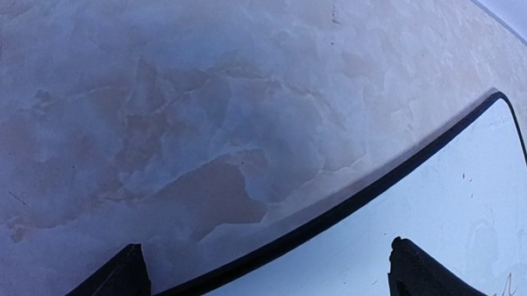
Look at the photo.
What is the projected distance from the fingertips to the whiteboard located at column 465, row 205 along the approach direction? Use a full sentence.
The gripper's remaining advance to be level with the whiteboard located at column 465, row 205 is 5.9 centimeters.
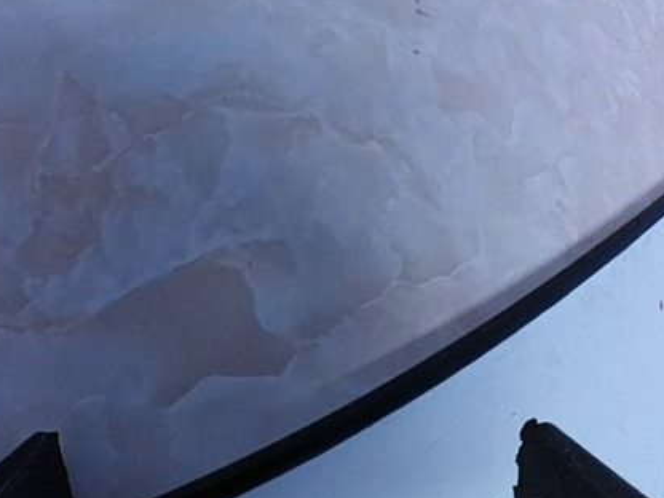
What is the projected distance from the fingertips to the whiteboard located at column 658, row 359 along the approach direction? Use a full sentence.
The gripper's remaining advance to be level with the whiteboard located at column 658, row 359 is 5.6 centimeters.
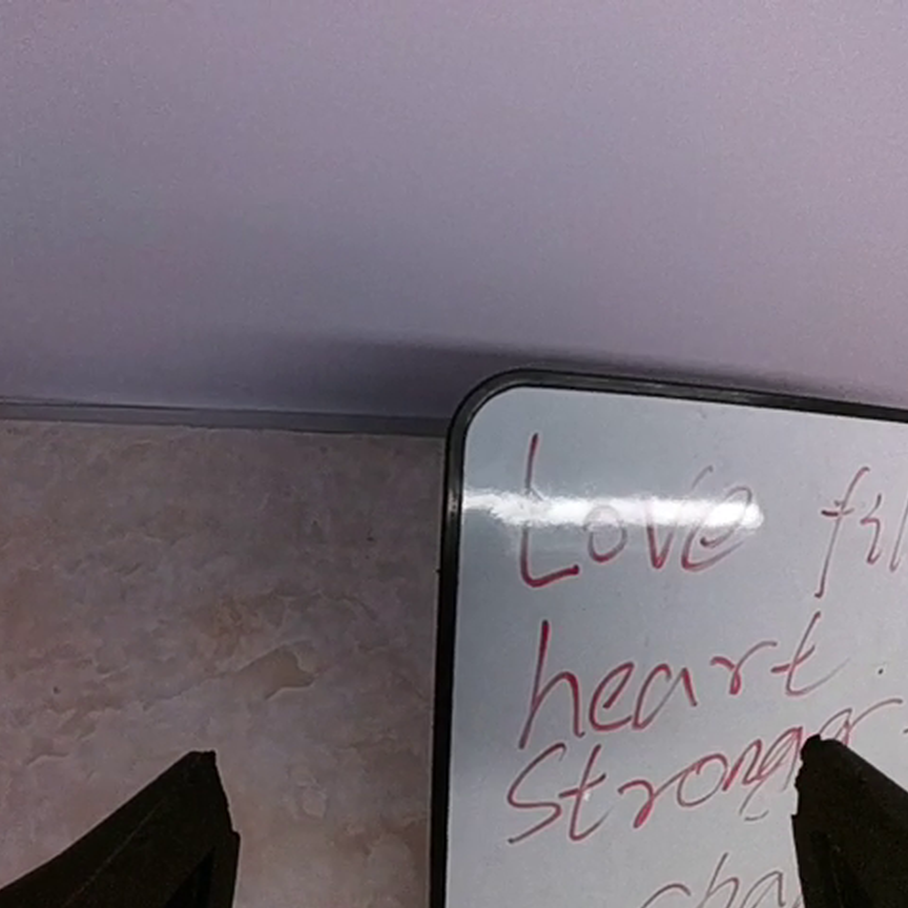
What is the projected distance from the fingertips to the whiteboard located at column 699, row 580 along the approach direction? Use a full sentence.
The gripper's remaining advance to be level with the whiteboard located at column 699, row 580 is 12.7 centimeters.
